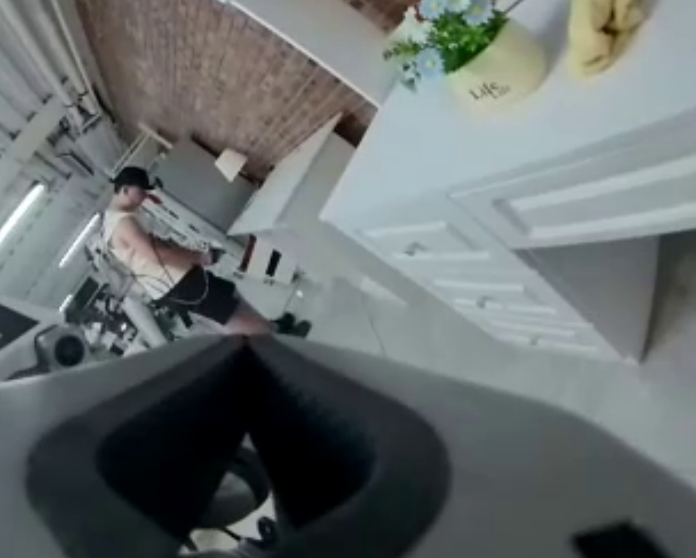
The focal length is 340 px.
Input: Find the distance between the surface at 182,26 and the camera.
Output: Approximately 123 cm.
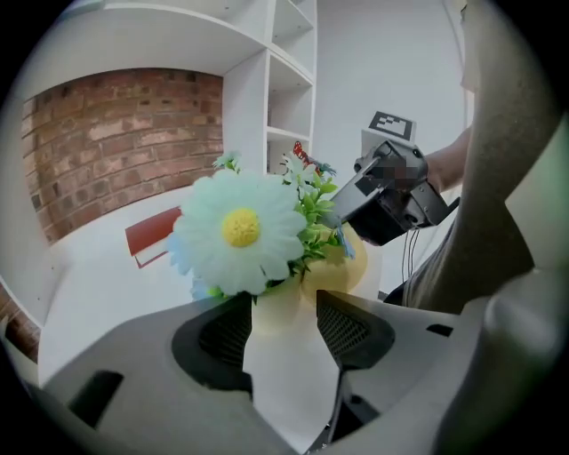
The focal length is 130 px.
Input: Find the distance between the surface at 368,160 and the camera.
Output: Approximately 15 cm.
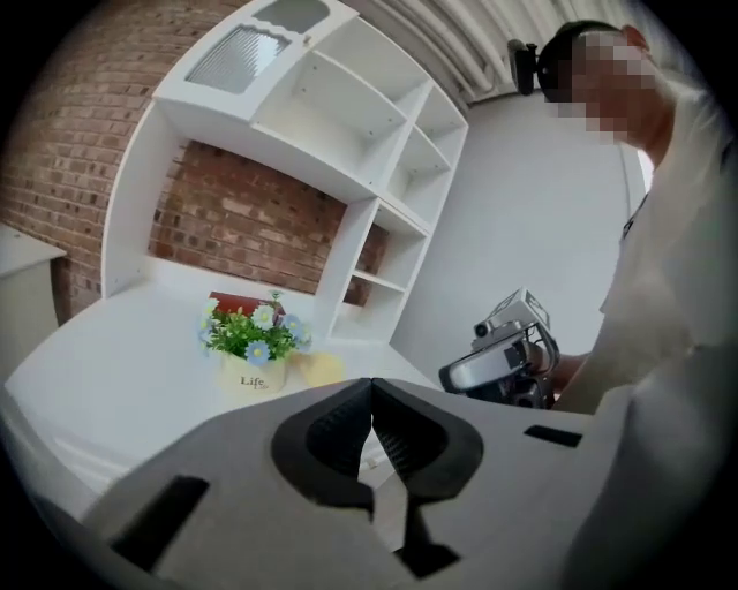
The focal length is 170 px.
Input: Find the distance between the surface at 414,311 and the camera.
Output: Approximately 110 cm.
